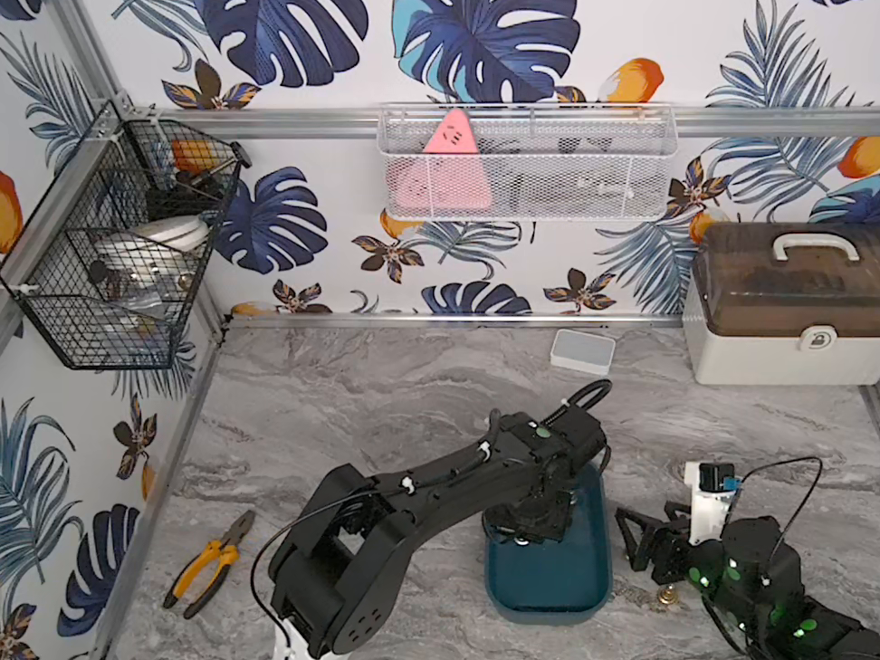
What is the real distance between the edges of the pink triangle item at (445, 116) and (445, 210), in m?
0.12
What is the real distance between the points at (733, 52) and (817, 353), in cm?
45.3
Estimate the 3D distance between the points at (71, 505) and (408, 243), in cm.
63.2
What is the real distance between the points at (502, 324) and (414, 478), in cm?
72.6
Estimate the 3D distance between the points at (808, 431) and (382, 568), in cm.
83.5
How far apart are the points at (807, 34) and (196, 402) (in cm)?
109.1
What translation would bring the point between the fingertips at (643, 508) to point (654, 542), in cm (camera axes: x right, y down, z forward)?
-0.7, 2.3, -9.3
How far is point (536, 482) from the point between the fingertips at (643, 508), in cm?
22.9
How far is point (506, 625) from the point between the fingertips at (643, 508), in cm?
23.8
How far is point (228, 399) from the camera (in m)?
1.14
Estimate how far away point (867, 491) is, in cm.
102.1
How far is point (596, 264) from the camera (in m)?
1.19
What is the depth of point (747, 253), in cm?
102.1
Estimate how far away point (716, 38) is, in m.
0.88
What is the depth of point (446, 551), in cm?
95.6
